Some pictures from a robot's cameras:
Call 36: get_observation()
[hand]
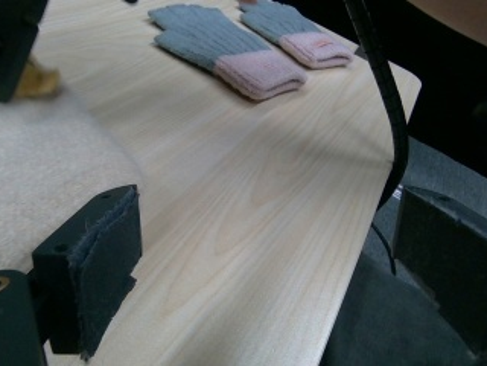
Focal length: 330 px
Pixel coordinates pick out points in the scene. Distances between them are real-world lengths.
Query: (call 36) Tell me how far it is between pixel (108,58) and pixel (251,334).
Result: 23.2cm
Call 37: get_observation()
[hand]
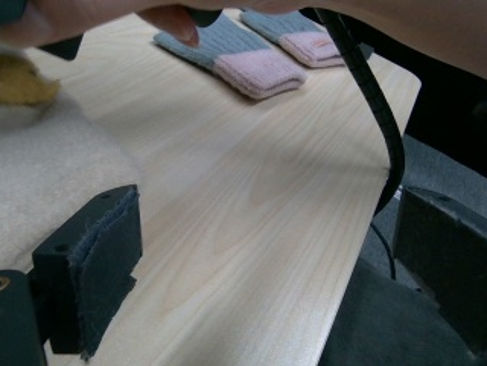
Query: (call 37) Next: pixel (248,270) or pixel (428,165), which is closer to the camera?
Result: pixel (248,270)
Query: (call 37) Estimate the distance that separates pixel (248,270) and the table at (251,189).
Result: 5.6cm
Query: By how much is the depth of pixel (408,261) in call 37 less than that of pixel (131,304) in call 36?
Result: 5.1cm
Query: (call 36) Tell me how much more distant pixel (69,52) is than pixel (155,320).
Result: 11.3cm
